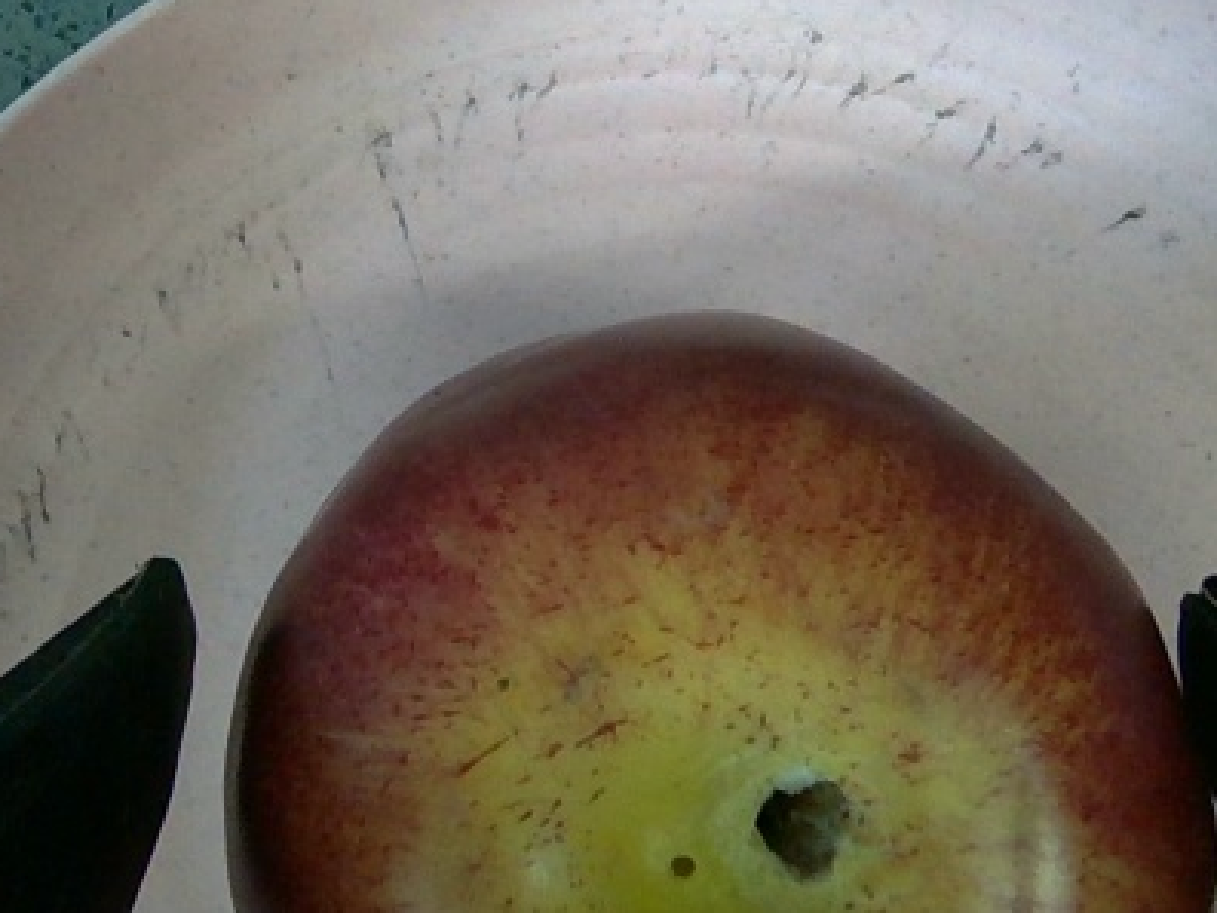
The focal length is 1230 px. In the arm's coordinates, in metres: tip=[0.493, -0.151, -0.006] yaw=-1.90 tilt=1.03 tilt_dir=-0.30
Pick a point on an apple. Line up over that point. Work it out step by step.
Apple: pixel (700, 718)
Going straight down, the gripper lands at: (672, 612)
Gap right in the picture: about 0.000 m
Gap up in the picture: about -0.014 m
Picture right, in the arm's axes = (cos(yaw), sin(yaw)) = (cos(-1.90), sin(-1.90)) = (-0.323, -0.946)
Picture up, in the arm's axes = (-sin(yaw), cos(yaw)) = (0.946, -0.323)
Move = gap right * picture right + gap up * picture up = 0.000 * (-0.323, -0.946) + (-0.014) * (0.946, -0.323) = (-0.013, 0.005) m
Target = tip + move = (0.493, -0.151) + (-0.013, 0.005) = (0.480, -0.146) m
Length of the move = sqrt((-0.013)^2 + 0.005^2) = 0.014 m
Already lined up (within 0.02 m)? 0.014 < 0.02, so yes
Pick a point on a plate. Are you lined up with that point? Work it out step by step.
Plate: pixel (945, 114)
Going straight down, the gripper lands at: (672, 612)
Gap right in the picture: about 0.042 m
Gap up in the picture: about 0.083 m
Picture right, in the arm's axes = (cos(yaw), sin(yaw)) = (cos(-1.90), sin(-1.90)) = (-0.323, -0.946)
Picture up, in the arm's axes = (-sin(yaw), cos(yaw)) = (0.946, -0.323)
Move = gap right * picture right + gap up * picture up = 0.042 * (-0.323, -0.946) + 0.083 * (0.946, -0.323) = (0.065, -0.067) m
Target = tip + move = (0.493, -0.151) + (0.065, -0.067) = (0.558, -0.218) m
Length of the move = sqrt(0.065^2 + (-0.067)^2) = 0.093 m
Lined up (within 0.02 m)? 0.093 >= 0.02, so no
